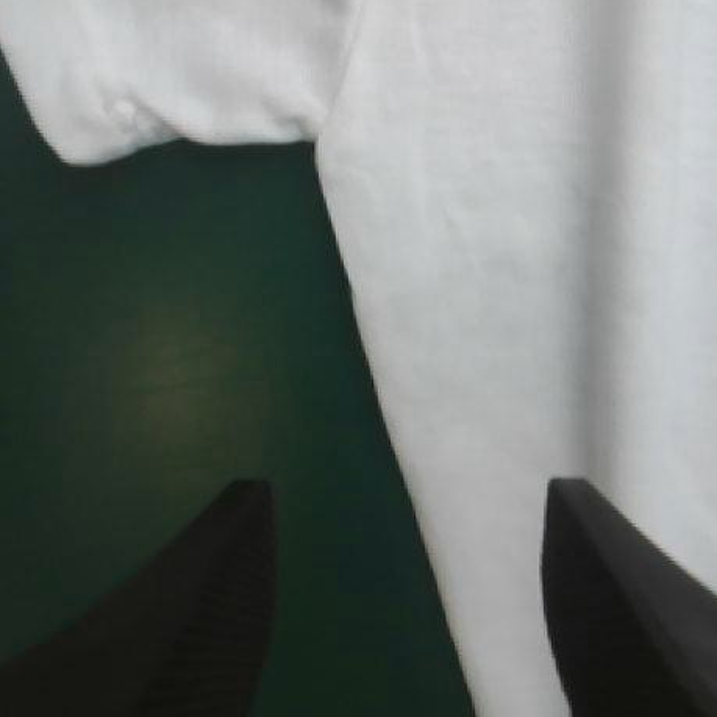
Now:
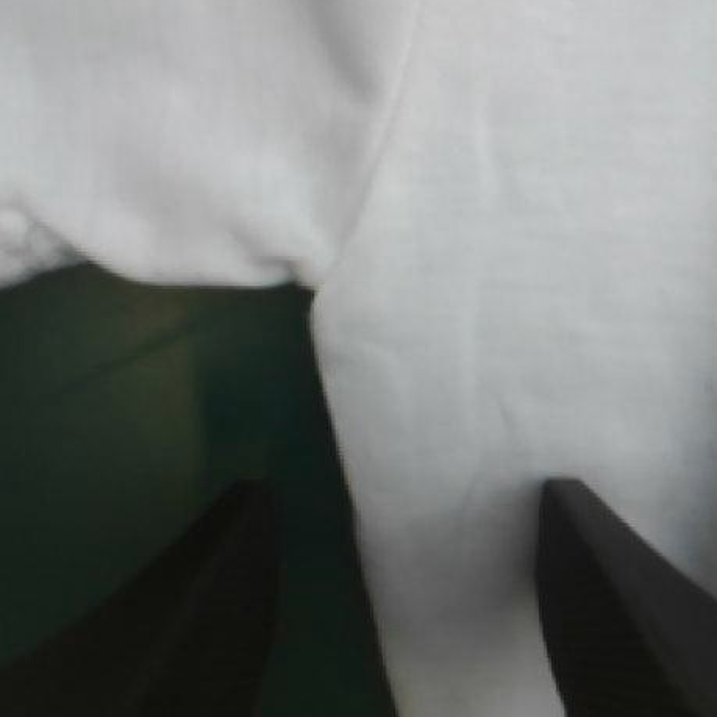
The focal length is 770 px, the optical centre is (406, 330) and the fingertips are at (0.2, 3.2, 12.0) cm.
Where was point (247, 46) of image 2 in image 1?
out of view
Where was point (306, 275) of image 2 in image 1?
[311, 128]
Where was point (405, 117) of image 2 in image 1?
[367, 20]
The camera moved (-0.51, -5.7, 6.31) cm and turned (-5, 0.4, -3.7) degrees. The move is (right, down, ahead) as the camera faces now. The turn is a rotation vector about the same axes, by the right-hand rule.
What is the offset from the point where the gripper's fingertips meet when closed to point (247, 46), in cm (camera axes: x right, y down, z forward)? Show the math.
Same point in image 1: out of view, so can't triangulate
Depth ≈ 11.0 cm
Right of the camera = (x − centre x) × depth / focal length = (247 − 406) × 11.0 / 770 = -2.3 cm
Down from the camera = (y − centre y) × depth / focal length = (46 − 330) × 11.0 / 770 = -4.1 cm
Offset = (right, down, depth) − fingertips = (-2.3, -4.1, 11.0) − (0.2, 3.2, 12.0) = (-2.5, -7.3, -1.0) cm
Between the fingers? no
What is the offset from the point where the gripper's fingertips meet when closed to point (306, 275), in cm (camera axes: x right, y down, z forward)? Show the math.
Same point in image 1: (311, 128)
Lens distortion: small
Corrected for the turn = (311, 128) rotated by (5, -0.4, 3.7) degrees = (319, 48)
Disparity in y = 48 − 275 = -227 px
Pixels from centre = 48 − 330 = -282 px
Depth = (focal length × move down − pixels from centre × move ahead) / disparity = (770 × (-5.7) − (-282) × 6.31) / (-227) = (-4389 − (-1779.42)) / (-227) = -2609.58 / (-227) = 11.5 cm
Right of the camera = (x − centre x) × depth / focal length = (306 − 406) × 11.5 / 770 = -1.5 cm
Down from the camera = (y − centre y) × depth / focal length = (275 − 330) × 11.5 / 770 = -0.8 cm
Offset = (right, down, depth) − fingertips = (-1.5, -0.8, 11.5) − (0.2, 3.2, 12.0) = (-1.7, -4.0, -0.5) cm
Between the fingers? no
